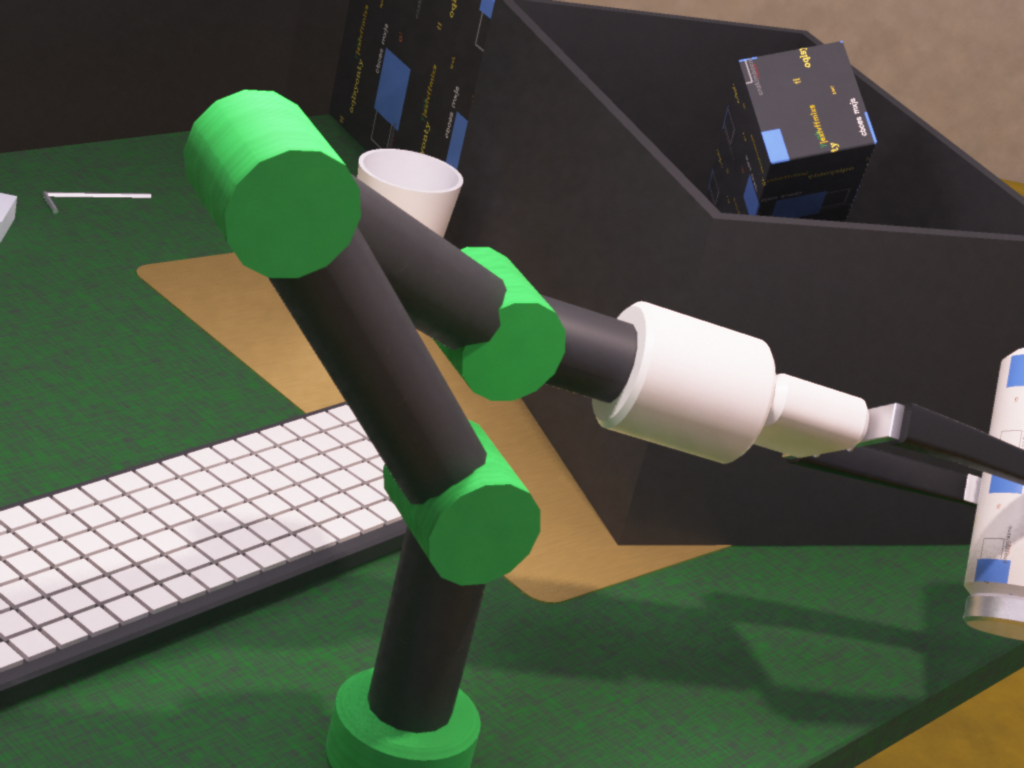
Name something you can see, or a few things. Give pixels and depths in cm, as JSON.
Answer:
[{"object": "hex key", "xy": [90, 195], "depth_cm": 143.6}]

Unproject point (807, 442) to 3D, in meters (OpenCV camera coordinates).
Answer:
(0.150, 0.030, 0.966)

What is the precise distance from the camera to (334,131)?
1.678m

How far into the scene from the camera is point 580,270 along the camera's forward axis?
122.0 cm

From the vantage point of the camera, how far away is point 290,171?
0.711 meters

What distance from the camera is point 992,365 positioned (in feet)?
3.890

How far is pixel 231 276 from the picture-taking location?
137.0cm

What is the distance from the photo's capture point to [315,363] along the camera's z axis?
4.201ft

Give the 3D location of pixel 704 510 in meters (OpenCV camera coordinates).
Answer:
(0.118, 0.078, 1.167)

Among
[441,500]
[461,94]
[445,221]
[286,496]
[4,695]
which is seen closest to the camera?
[441,500]

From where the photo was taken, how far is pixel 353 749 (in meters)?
0.896

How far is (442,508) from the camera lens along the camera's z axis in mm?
827

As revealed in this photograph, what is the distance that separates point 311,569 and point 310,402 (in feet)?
0.696

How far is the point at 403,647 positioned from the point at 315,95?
3.543ft

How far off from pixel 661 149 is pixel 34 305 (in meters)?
0.495

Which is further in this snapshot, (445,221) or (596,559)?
(445,221)

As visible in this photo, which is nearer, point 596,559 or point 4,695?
point 4,695

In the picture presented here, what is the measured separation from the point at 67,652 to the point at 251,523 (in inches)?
6.35
